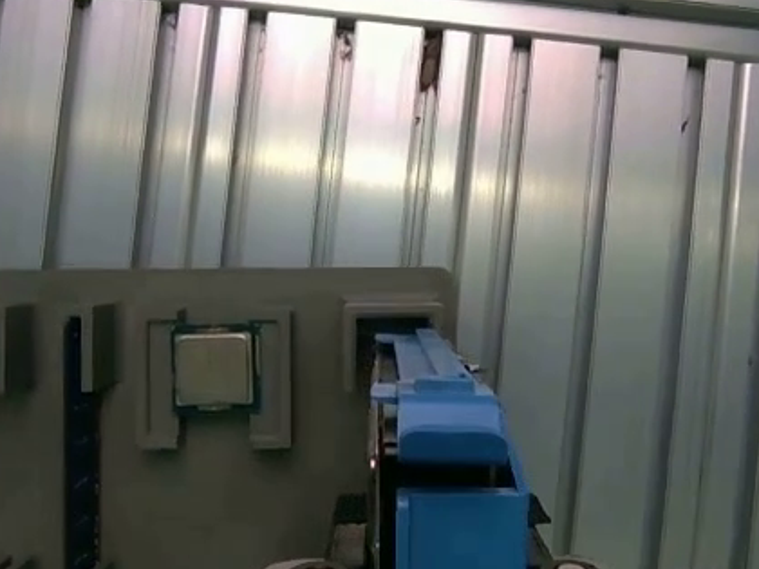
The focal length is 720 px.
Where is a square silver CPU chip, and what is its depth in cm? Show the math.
Pixel: (214, 358)
Edge pixels: (174, 370), (253, 370)
Size in the image = 253 - 174 = 79 px
Physical size ≈ 3.3 cm
Depth = focal length × physical size / size in the image = 720 × 3.3 / 79 = 30.1 cm
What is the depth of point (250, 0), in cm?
32.5
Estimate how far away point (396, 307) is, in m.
0.285
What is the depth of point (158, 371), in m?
0.301
